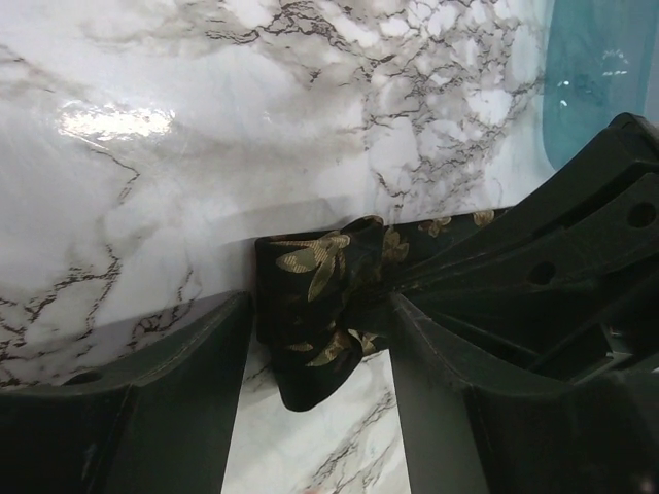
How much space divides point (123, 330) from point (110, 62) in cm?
7.8

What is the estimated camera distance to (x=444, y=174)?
0.251 meters

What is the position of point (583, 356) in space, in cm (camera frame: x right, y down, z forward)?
(9.1, 3.8, 14.4)

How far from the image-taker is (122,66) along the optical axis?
0.112m

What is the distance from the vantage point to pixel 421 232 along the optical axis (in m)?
0.226

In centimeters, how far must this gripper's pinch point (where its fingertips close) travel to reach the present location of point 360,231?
3.7

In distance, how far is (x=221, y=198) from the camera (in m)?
0.141

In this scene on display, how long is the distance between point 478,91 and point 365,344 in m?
0.191

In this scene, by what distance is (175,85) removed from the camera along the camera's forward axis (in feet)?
0.406

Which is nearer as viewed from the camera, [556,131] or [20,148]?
[20,148]

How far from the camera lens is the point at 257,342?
0.161 meters

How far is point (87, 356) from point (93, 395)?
0.070 metres

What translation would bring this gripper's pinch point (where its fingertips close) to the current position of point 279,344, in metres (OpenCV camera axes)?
(-0.013, 0.015, 0.000)

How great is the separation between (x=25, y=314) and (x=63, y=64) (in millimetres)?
65

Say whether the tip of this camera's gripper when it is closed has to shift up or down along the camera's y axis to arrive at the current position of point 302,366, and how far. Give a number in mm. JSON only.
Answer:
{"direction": "down", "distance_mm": 24}

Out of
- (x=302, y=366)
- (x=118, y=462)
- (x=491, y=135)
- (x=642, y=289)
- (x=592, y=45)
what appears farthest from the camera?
(x=592, y=45)

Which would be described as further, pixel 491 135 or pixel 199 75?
pixel 491 135

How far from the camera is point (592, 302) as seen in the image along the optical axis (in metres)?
0.137

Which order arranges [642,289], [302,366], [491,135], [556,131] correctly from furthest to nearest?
[556,131] > [491,135] > [302,366] > [642,289]

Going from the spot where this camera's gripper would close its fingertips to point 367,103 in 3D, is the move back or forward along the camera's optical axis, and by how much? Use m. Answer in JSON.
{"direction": "forward", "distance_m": 0.041}

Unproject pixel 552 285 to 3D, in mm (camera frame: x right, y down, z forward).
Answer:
(72, 11, 132)

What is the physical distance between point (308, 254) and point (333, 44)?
94 mm

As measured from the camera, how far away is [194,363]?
0.300 feet

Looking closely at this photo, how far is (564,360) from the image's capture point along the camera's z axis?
5.94 inches

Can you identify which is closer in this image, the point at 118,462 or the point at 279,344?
the point at 118,462

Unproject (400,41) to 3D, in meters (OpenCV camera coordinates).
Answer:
(0.034, -0.106, 0.201)

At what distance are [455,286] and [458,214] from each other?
0.435 ft
